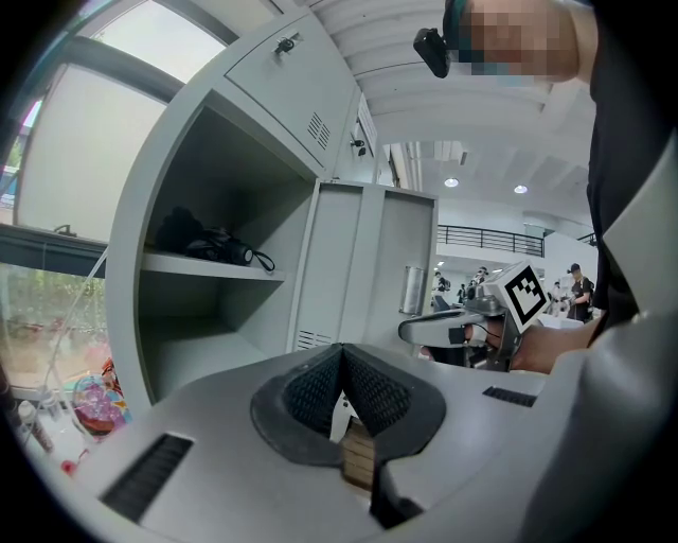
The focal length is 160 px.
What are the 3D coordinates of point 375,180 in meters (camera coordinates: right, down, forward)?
(0.149, -0.376, 0.616)

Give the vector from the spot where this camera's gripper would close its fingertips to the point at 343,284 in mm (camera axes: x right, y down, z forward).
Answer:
(-1, -25, 192)

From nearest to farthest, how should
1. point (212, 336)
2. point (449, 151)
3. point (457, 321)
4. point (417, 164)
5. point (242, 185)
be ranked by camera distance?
point (457, 321), point (212, 336), point (242, 185), point (449, 151), point (417, 164)

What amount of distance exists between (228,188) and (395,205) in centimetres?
52.6

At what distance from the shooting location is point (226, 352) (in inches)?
11.96

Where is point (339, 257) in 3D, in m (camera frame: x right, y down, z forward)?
(-0.001, -0.024, 0.307)

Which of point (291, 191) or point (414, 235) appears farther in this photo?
point (291, 191)

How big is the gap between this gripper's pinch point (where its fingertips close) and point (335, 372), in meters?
0.024

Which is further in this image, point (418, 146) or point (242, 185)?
point (418, 146)

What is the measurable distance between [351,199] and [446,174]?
6.078 metres

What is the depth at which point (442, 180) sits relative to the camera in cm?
454.9

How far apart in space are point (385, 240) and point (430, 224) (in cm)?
10.1

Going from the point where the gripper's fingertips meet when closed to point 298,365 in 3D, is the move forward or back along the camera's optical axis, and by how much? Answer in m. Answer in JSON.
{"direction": "back", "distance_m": 0.034}

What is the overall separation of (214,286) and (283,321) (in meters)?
0.347

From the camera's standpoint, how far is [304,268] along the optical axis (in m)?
0.317

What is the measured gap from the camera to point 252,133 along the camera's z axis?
183mm

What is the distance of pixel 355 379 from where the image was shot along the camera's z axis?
88 mm

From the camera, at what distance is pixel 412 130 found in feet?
4.134

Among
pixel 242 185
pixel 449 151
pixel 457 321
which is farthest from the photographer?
pixel 449 151

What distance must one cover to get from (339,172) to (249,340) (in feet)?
1.655

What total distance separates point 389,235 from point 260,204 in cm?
38.0

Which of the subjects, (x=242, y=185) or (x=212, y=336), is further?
(x=242, y=185)

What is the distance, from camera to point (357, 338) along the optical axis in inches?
11.21

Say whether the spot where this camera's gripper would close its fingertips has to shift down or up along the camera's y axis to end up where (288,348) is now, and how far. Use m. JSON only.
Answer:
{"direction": "down", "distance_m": 0.108}

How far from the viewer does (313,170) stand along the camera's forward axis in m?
0.292

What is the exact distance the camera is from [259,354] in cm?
33.9

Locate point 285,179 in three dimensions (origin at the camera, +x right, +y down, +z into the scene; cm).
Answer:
(-13.6, -22.3, 35.5)
